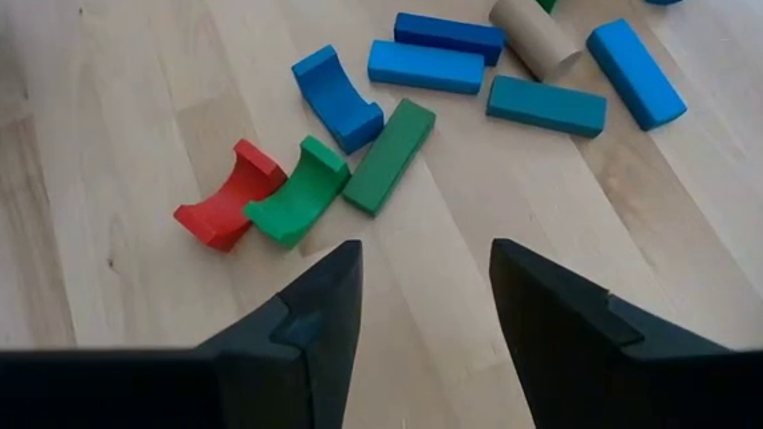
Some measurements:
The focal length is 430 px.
Relative to the plain wood cylinder at column 547, row 52, is the camera's pointing error a leftward one?

yes

Looking at this photo, which side of the plain wood cylinder at column 547, row 52 holds the green block at column 405, row 134, right or left?

left

